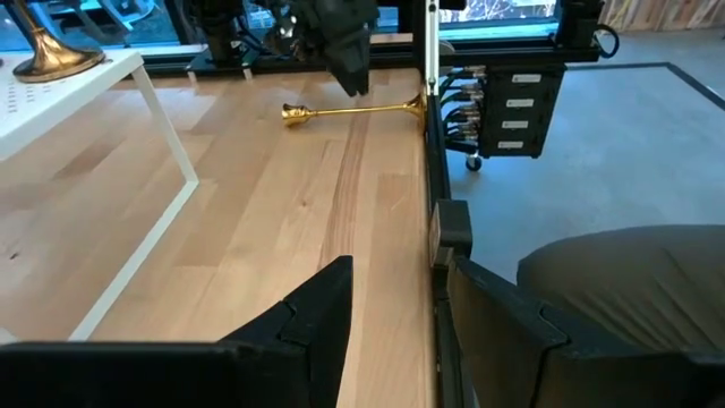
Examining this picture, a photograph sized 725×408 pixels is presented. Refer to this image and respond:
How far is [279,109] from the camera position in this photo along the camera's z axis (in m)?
0.562

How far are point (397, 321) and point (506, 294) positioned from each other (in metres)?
0.222

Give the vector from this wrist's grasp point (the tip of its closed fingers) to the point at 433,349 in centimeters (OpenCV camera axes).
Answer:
(4.0, 8.6, 16.1)

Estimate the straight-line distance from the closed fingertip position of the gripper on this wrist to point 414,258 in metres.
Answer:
0.229

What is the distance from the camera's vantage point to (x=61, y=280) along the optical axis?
0.341 meters

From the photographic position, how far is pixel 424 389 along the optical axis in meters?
0.251

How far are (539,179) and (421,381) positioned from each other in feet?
5.265

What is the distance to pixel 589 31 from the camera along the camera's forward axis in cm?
57.4

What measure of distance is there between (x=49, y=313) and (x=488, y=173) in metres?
1.644

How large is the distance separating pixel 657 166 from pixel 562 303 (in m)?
1.577

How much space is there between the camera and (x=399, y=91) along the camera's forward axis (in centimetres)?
58.2

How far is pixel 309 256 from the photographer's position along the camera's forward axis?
0.343 m

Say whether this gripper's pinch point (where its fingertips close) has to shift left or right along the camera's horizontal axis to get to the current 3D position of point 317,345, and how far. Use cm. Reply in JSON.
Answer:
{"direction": "left", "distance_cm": 1.8}

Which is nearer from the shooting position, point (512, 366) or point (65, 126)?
point (512, 366)

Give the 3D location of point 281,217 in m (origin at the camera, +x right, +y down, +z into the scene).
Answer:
(-0.088, 0.010, 0.385)

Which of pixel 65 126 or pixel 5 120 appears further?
pixel 65 126

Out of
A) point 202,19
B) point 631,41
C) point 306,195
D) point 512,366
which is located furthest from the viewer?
point 631,41

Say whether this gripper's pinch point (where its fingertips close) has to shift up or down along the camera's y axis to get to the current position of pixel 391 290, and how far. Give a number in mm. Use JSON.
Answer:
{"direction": "down", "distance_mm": 51}

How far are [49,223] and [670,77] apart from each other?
10.154 feet

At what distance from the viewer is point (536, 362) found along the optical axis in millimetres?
61

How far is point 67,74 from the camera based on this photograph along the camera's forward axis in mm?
294

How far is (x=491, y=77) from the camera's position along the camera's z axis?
24.60 inches

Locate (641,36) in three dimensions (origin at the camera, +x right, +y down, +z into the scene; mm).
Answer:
(2139, -1325, 2810)

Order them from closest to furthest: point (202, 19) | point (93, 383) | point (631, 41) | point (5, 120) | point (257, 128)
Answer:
1. point (93, 383)
2. point (5, 120)
3. point (257, 128)
4. point (202, 19)
5. point (631, 41)

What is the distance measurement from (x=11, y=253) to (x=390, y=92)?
1.665ft

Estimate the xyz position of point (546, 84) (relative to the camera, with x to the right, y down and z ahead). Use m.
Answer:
(0.308, -0.210, 0.620)

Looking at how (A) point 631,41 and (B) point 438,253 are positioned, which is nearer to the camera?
(B) point 438,253
